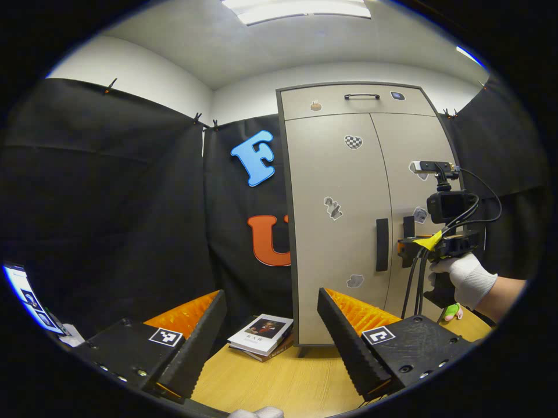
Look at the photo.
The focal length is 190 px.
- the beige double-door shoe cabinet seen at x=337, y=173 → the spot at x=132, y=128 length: 40.4 inches
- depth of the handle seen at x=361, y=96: 16.7 inches
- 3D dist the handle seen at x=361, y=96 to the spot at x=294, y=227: 19.5 inches
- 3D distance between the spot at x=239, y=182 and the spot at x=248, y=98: 47.7 inches
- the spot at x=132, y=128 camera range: 26.2 inches
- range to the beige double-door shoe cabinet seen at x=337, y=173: 18.4 inches
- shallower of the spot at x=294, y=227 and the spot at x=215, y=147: the spot at x=294, y=227
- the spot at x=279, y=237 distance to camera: 40.2 inches
